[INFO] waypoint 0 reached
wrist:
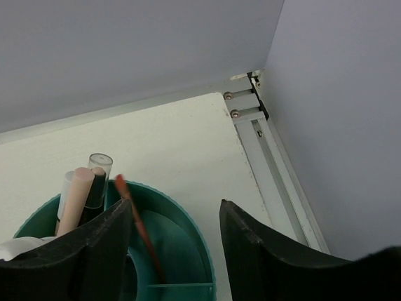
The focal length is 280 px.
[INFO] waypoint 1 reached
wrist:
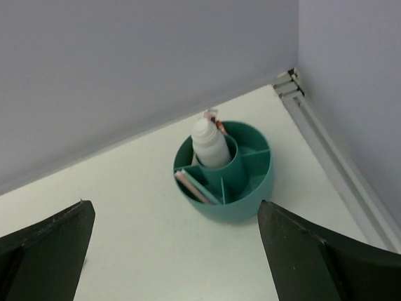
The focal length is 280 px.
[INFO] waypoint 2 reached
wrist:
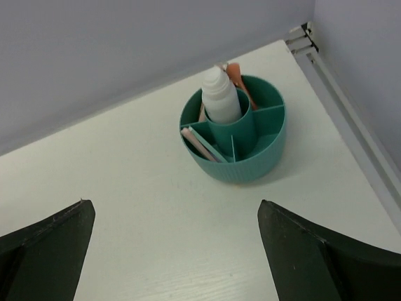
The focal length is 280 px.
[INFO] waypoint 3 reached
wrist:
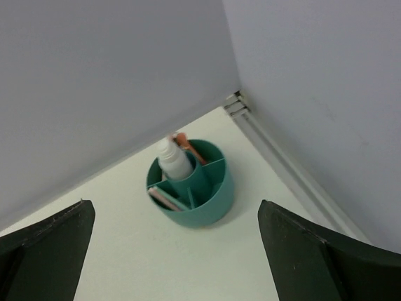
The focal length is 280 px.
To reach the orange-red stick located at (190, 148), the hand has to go right.
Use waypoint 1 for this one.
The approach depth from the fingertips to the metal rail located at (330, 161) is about 229 millimetres.
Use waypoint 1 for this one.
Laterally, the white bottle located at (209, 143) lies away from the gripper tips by 43 millimetres right.
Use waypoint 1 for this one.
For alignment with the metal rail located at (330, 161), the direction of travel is right.
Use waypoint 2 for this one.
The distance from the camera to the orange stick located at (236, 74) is 399 millimetres.
